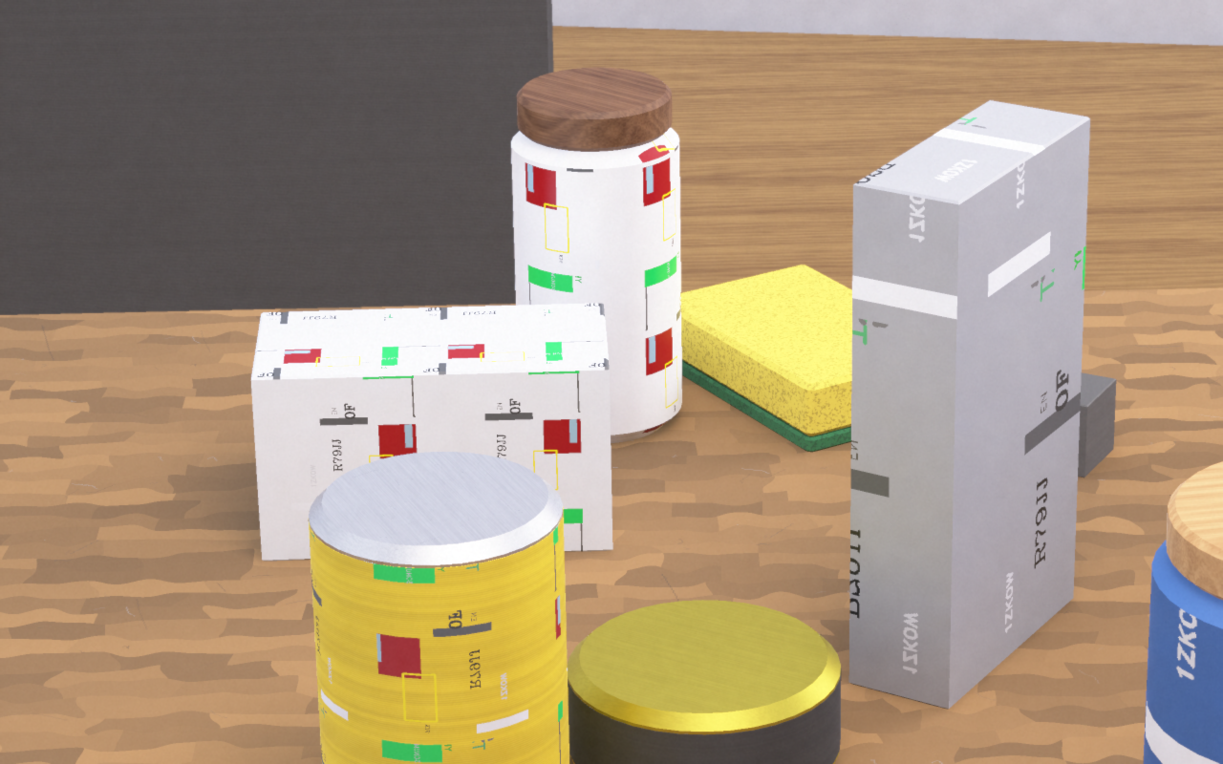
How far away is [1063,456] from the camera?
1.196 m

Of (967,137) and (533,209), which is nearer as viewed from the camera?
(967,137)

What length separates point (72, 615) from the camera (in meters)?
1.231

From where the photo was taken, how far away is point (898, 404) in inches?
44.31

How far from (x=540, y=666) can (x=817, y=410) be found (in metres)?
0.317

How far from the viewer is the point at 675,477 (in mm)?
1327

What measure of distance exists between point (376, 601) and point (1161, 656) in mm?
221

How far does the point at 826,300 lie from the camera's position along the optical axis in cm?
141.3

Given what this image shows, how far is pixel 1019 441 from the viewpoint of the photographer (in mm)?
1162

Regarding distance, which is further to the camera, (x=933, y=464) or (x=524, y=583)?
(x=933, y=464)

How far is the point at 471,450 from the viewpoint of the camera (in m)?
1.253

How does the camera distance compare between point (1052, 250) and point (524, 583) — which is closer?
point (524, 583)

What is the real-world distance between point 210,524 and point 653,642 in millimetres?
233

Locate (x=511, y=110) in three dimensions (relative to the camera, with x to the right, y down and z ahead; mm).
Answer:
(-73, -198, 2636)

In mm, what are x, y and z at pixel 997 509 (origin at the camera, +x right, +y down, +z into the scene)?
(124, 41, 1157)

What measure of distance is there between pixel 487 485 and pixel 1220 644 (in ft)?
0.724

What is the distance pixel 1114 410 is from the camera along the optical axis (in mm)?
1336
